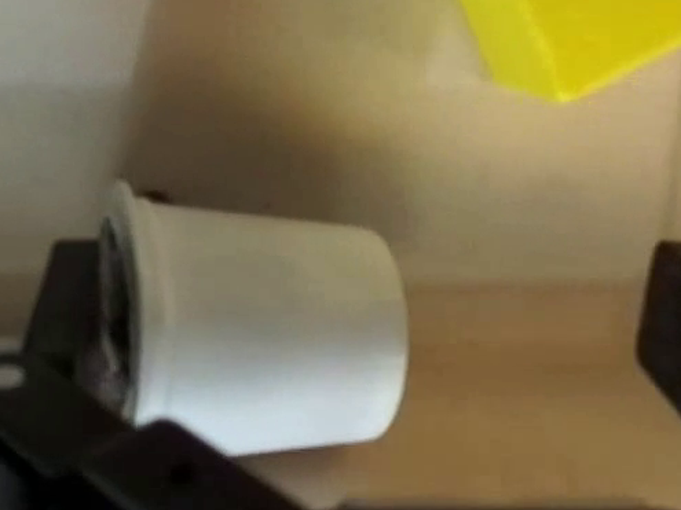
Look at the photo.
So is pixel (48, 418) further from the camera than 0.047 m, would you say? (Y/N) Y
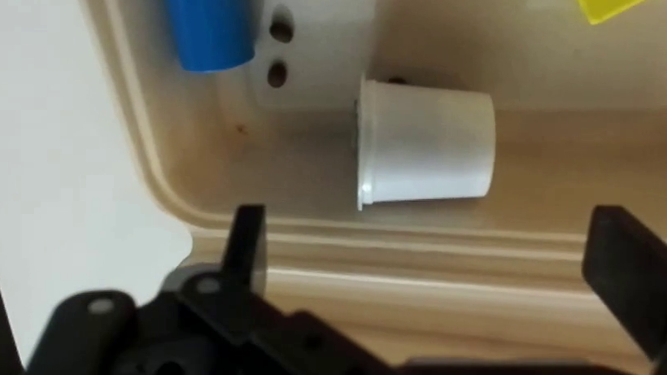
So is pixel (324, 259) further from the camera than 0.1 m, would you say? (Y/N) Y
